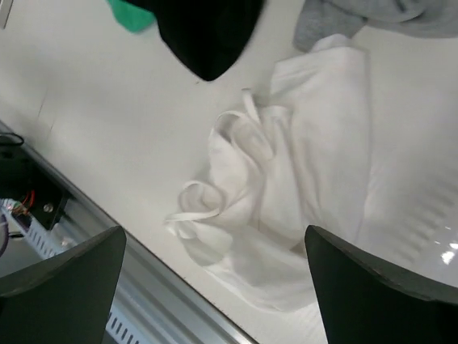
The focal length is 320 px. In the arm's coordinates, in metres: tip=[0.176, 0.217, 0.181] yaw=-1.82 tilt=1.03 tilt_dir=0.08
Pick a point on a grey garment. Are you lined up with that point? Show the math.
Grey garment: at (324, 18)
Spot straight below the gripper: (298, 226)
Error right in the picture ≈ 0.031 m
Error up in the picture ≈ 0.186 m
Picture right, in the arm's axes = (cos(yaw), sin(yaw)) = (cos(-1.82), sin(-1.82)) = (-0.247, -0.969)
Picture up, in the arm's axes = (-sin(yaw), cos(yaw)) = (0.969, -0.247)
Move = error right × picture right + error up × picture up = 0.031 × (-0.247, -0.969) + 0.186 × (0.969, -0.247) = (0.173, -0.076) m
Target = tip + move = (0.176, 0.217) + (0.173, -0.076) = (0.349, 0.141) m
Distance to move = √(0.173² + (-0.076)²) = 0.189 m
Lined up (within 0.02 m)? 0.189 ≥ 0.02, so no
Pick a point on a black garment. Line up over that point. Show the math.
Black garment: at (207, 34)
Spot straight below the gripper: (298, 226)
Error right in the picture ≈ -0.080 m
Error up in the picture ≈ 0.194 m
Picture right, in the arm's axes = (cos(yaw), sin(yaw)) = (cos(-1.82), sin(-1.82)) = (-0.247, -0.969)
Picture up, in the arm's axes = (-sin(yaw), cos(yaw)) = (0.969, -0.247)
Move = error right × picture right + error up × picture up = -0.080 × (-0.247, -0.969) + 0.194 × (0.969, -0.247) = (0.208, 0.030) m
Target = tip + move = (0.176, 0.217) + (0.208, 0.030) = (0.384, 0.247) m
Distance to move = √(0.208² + 0.030²) = 0.210 m
Lined up before moving (within 0.02 m)? 0.210 ≥ 0.02, so no
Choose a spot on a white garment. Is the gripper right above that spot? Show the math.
White garment: at (290, 162)
Spot straight below the gripper: (298, 226)
Error right in the picture ≈ -0.006 m
Error up in the picture ≈ 0.061 m
Picture right, in the arm's axes = (cos(yaw), sin(yaw)) = (cos(-1.82), sin(-1.82)) = (-0.247, -0.969)
Picture up, in the arm's axes = (-sin(yaw), cos(yaw)) = (0.969, -0.247)
Move = error right × picture right + error up × picture up = -0.006 × (-0.247, -0.969) + 0.061 × (0.969, -0.247) = (0.061, -0.009) m
Target = tip + move = (0.176, 0.217) + (0.061, -0.009) = (0.237, 0.208) m
Distance to move = √(0.061² + (-0.009)²) = 0.062 m
Lined up (within 0.02 m)? 0.062 ≥ 0.02, so no
